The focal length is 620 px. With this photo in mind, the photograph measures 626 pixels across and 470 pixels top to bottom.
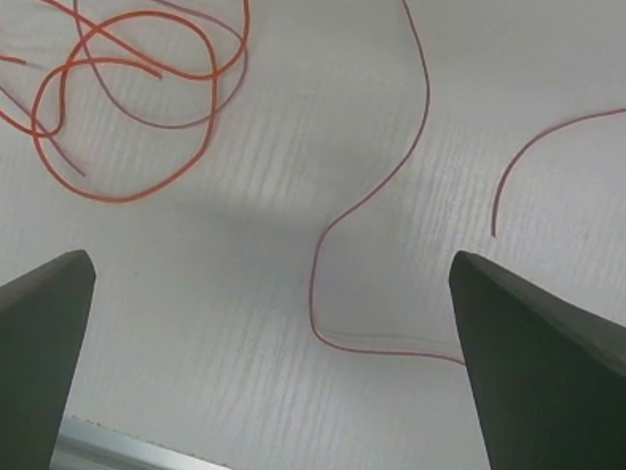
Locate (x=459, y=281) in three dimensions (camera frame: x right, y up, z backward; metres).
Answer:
(0.034, -0.011, -0.149)

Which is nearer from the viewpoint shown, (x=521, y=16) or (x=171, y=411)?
(x=521, y=16)

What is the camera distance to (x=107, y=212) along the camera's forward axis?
0.264 metres

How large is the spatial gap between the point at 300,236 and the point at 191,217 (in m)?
0.047

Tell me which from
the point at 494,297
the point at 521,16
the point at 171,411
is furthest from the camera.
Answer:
the point at 171,411

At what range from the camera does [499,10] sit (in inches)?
9.89

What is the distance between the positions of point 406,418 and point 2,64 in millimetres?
232

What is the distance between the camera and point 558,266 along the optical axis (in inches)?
10.21

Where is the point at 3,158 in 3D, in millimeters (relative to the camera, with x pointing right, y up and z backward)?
(-137, 34, -264)

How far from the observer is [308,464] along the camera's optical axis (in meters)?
0.271

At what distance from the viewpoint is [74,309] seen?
13.8 centimetres

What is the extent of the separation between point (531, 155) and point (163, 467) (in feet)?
0.674

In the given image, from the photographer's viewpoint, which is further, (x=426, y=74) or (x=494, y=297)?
(x=426, y=74)

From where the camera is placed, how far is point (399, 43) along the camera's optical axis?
0.833 feet

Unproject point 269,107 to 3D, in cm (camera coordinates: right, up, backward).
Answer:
(-1.8, 5.4, -25.8)

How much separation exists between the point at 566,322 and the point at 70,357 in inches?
3.98

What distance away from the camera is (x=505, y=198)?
25.8 cm

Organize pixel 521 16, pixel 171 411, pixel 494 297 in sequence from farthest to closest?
pixel 171 411, pixel 521 16, pixel 494 297

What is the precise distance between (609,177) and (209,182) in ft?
0.534

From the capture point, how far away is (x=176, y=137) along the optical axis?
261 mm

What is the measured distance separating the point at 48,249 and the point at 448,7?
7.83 inches

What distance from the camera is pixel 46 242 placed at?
26.7 cm

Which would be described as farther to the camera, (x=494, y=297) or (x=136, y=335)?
(x=136, y=335)
